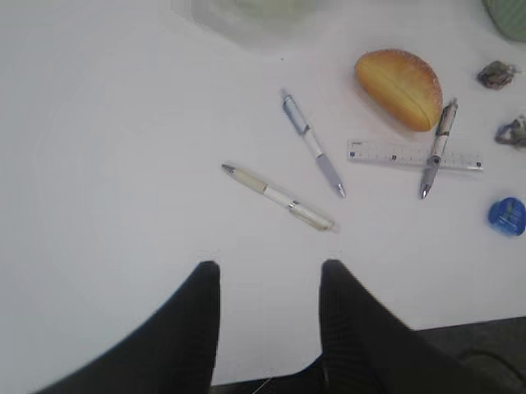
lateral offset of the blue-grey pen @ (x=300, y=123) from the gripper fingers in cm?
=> right 3.9
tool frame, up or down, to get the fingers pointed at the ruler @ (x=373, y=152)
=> down
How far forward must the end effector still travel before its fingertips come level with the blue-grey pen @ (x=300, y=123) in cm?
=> 36.9
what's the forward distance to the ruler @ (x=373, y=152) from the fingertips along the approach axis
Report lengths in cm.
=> 36.5
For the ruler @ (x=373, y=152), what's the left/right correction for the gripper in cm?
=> right 12.7
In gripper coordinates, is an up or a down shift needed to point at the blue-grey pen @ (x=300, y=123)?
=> down
